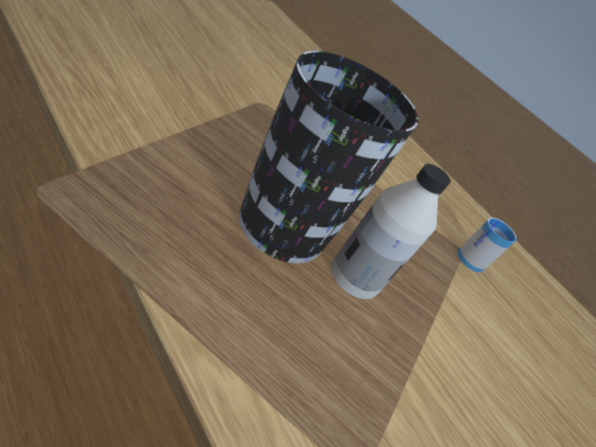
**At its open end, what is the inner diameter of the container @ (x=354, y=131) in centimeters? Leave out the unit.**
12.4

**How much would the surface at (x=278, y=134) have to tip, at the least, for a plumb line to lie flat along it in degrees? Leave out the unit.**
1

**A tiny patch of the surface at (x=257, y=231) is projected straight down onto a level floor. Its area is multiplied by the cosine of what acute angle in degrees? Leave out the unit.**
85

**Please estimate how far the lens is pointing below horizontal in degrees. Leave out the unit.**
39

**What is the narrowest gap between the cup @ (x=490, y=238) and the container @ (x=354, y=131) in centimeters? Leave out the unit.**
22.0

